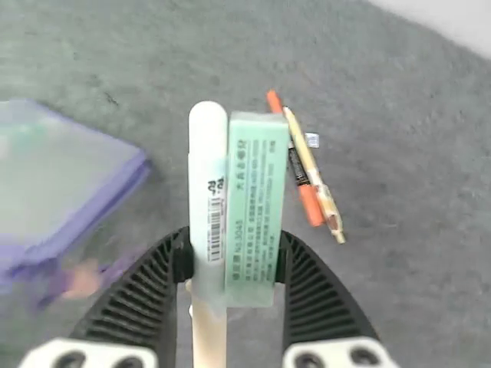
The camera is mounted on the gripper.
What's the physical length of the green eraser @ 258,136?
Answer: 0.069 m
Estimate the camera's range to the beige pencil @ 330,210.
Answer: 0.337 m
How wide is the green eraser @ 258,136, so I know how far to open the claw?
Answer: 0.018 m
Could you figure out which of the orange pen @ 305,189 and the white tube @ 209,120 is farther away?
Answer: the orange pen
